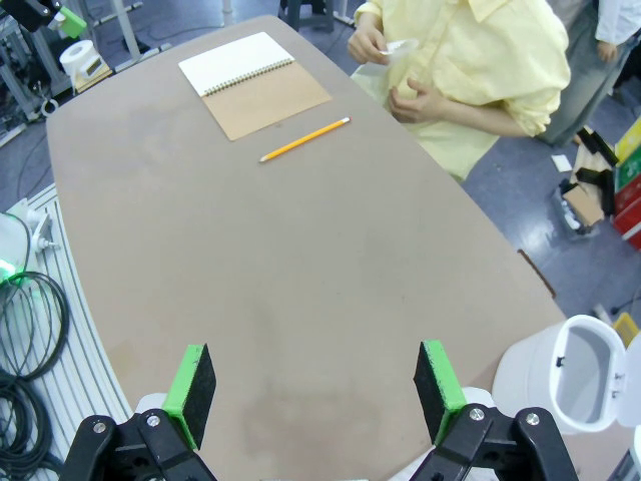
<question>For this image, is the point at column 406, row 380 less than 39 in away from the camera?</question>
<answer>yes</answer>
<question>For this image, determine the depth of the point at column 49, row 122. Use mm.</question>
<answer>598 mm</answer>
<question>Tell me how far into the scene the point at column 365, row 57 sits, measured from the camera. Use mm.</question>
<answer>676 mm</answer>
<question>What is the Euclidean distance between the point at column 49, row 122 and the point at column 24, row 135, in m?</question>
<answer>1.723 m</answer>
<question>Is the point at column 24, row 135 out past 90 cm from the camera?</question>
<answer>yes</answer>
